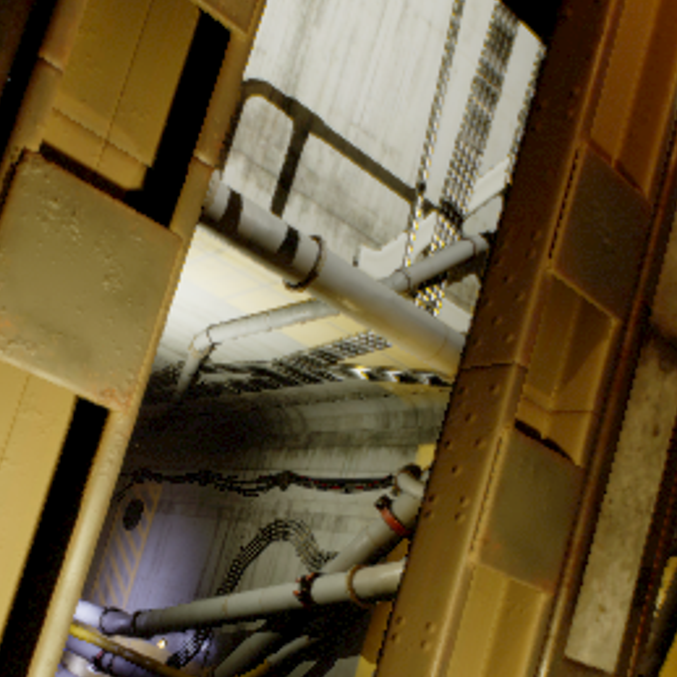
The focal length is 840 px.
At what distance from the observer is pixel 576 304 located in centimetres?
349

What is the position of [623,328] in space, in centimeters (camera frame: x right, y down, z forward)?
(105, 0, 346)

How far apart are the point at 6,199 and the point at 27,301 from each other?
0.22 meters

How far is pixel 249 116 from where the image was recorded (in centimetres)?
969

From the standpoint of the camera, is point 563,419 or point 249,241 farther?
point 249,241

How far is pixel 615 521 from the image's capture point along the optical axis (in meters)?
3.39

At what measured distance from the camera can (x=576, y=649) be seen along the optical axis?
10.4ft

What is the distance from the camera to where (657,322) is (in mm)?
3653

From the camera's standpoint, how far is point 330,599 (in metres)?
11.7

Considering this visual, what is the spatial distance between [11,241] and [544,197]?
198cm

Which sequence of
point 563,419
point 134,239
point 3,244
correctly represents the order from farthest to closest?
point 563,419
point 134,239
point 3,244

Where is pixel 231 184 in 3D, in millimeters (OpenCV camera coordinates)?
(-1199, -1568, 9435)

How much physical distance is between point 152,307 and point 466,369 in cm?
138

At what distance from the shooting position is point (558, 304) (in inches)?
134

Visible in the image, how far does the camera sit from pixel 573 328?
345 cm

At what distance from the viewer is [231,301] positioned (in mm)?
11948

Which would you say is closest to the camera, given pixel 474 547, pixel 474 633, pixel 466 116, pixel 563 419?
pixel 474 547

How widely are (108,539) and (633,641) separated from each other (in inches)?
741

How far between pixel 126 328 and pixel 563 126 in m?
1.94

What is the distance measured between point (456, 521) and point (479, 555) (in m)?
0.14

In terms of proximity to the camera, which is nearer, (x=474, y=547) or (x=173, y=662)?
(x=474, y=547)

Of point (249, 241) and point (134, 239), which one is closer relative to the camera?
point (134, 239)

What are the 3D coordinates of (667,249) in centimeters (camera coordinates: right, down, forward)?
(127, -30, 373)
